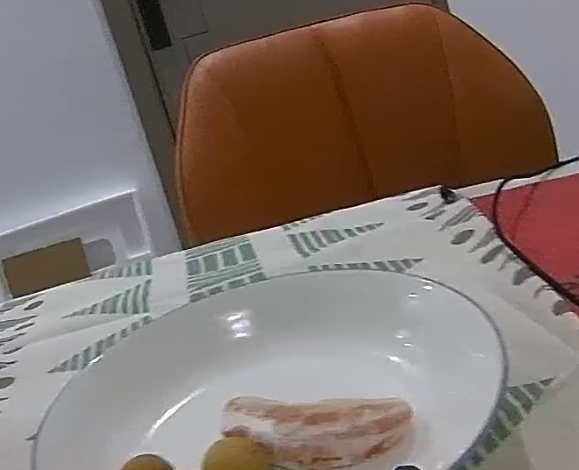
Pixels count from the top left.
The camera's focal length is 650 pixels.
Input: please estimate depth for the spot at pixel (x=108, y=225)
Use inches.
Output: 68.7
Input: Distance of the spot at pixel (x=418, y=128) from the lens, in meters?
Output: 0.829
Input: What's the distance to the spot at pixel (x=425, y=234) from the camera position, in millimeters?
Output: 468
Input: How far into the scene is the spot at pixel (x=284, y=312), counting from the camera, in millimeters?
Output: 351
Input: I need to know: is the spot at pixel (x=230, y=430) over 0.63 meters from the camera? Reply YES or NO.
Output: NO
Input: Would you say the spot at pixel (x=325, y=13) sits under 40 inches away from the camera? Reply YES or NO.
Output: NO
